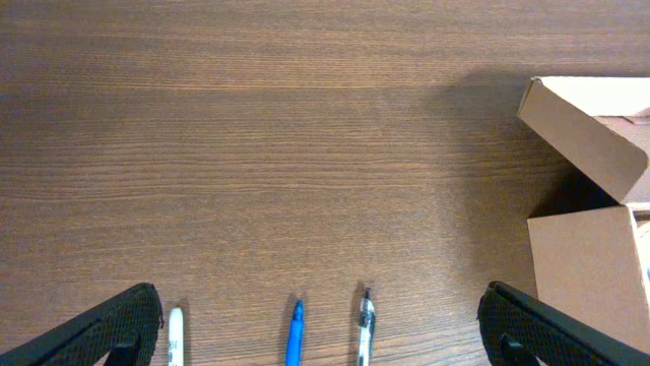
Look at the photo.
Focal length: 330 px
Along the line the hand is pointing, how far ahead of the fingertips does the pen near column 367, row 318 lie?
Roughly 13.5 centimeters.
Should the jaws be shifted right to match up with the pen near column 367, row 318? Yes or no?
Yes.
